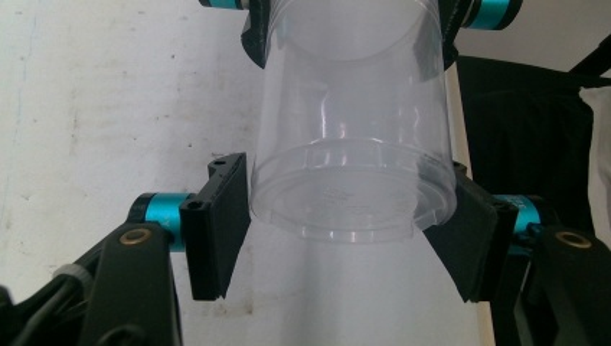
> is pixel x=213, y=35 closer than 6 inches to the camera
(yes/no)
no
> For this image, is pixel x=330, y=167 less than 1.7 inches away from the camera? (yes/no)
no
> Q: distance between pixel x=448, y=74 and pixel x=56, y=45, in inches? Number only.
11.3
